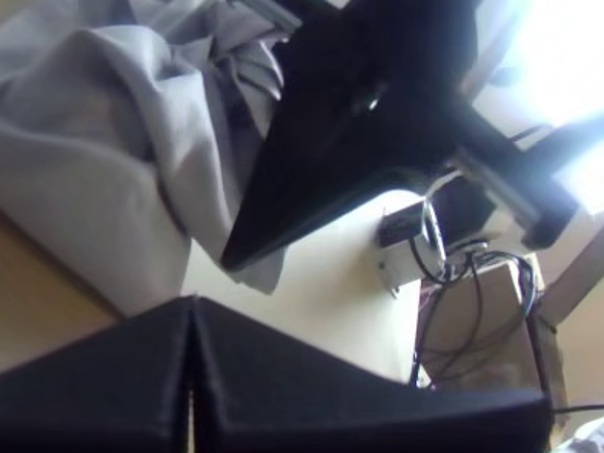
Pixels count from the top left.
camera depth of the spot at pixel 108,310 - 0.271 m
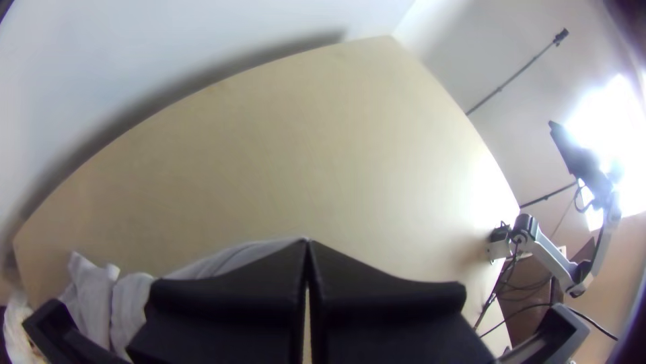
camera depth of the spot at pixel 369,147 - 0.430 m
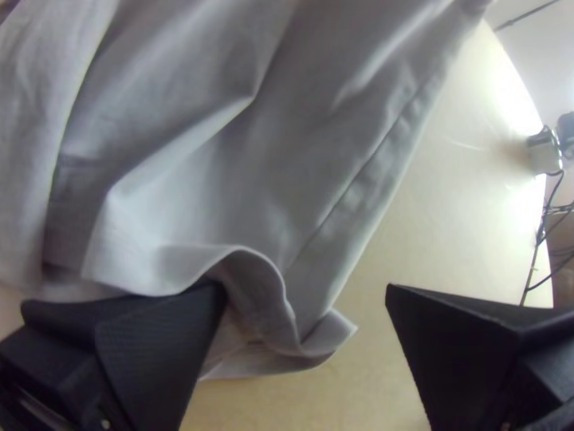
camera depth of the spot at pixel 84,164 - 0.104 m
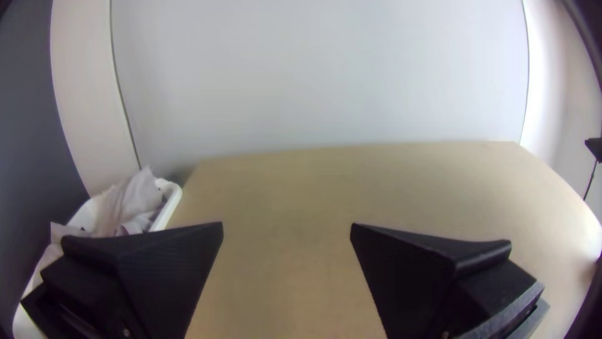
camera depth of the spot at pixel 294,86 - 0.589 m
